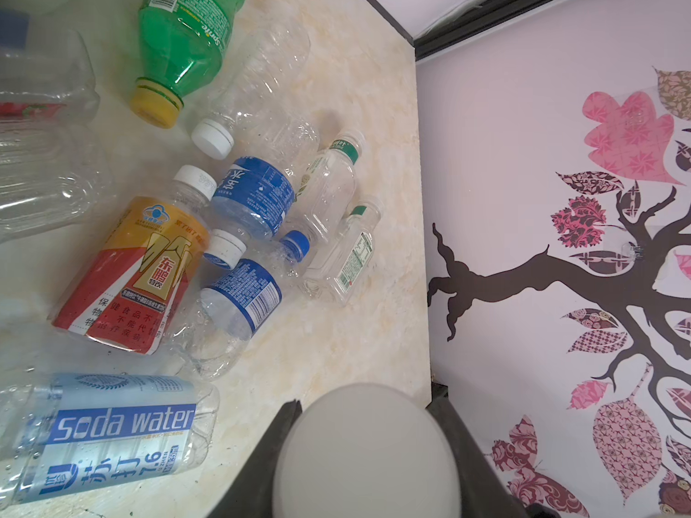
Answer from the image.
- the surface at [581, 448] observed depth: 0.54 m.
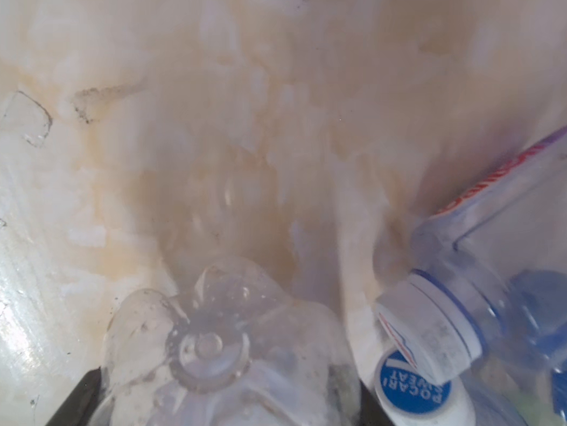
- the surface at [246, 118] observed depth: 0.12 m.
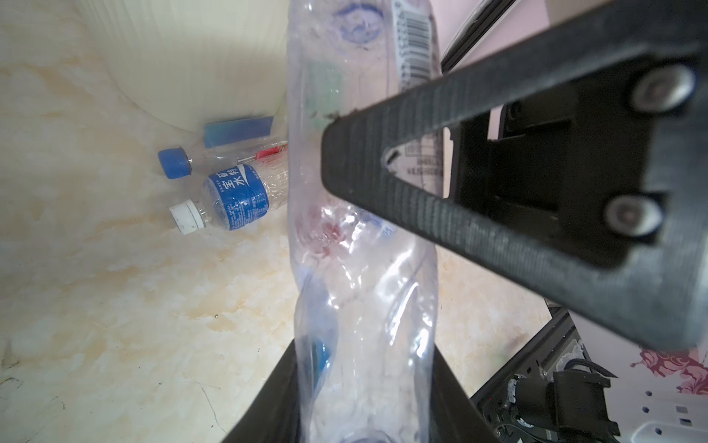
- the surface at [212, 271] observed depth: 0.28 m.
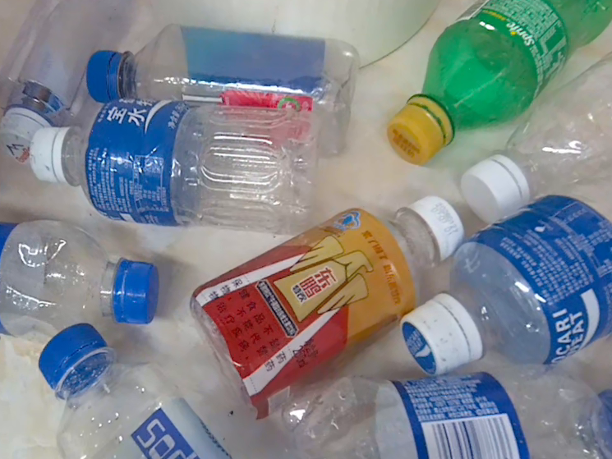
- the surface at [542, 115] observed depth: 0.32 m.
